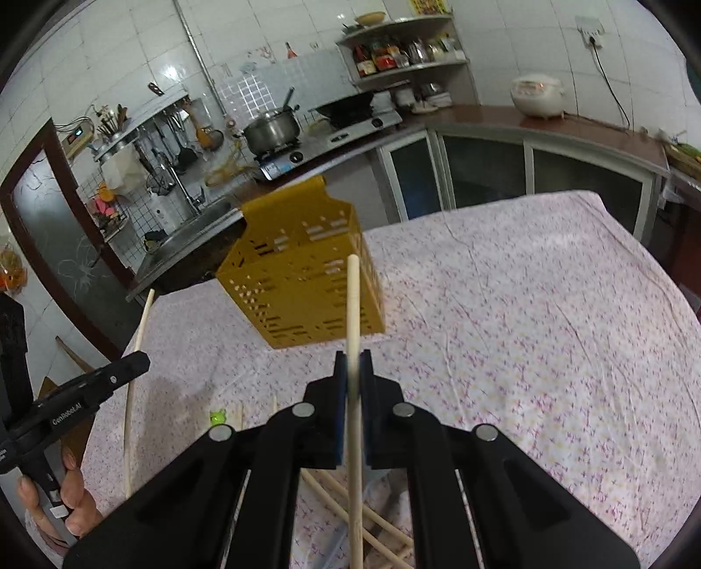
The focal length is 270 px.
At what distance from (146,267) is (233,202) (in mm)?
478

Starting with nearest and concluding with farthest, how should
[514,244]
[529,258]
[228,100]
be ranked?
1. [529,258]
2. [514,244]
3. [228,100]

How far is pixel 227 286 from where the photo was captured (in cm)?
26.6

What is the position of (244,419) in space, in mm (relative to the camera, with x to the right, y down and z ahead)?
(-122, 150, 265)

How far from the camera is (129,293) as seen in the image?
77.0 cm

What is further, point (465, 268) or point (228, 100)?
point (228, 100)

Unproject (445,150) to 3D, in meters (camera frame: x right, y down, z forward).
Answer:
(0.461, -0.670, 1.143)

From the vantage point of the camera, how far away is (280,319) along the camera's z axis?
0.30 m

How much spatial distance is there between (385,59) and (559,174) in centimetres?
115.6

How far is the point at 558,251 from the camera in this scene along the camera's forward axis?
0.936ft

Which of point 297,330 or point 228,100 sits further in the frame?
point 228,100

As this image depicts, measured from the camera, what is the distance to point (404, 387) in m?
0.24

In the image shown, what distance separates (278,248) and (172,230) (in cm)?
122.6

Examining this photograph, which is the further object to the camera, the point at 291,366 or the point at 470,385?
the point at 291,366

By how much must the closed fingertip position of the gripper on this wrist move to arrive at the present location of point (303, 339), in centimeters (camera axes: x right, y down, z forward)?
(-5.8, 2.6, 18.8)

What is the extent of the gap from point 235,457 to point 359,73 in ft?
6.12

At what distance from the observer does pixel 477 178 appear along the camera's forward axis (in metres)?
1.10

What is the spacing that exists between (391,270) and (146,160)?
1.40m

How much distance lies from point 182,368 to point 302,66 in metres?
1.63

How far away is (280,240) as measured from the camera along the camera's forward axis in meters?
0.31

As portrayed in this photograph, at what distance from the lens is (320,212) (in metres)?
0.29

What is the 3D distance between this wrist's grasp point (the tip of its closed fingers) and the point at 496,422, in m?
0.15

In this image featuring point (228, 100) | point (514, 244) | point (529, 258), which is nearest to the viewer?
point (529, 258)

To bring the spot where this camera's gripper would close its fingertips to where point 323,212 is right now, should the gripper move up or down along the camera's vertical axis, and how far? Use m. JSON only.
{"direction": "up", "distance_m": 0.119}

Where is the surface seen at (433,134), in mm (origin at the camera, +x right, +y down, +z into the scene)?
(392, -728, 1094)

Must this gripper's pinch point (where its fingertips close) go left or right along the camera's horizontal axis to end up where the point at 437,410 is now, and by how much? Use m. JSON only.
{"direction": "right", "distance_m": 0.075}

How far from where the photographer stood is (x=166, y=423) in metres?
0.28
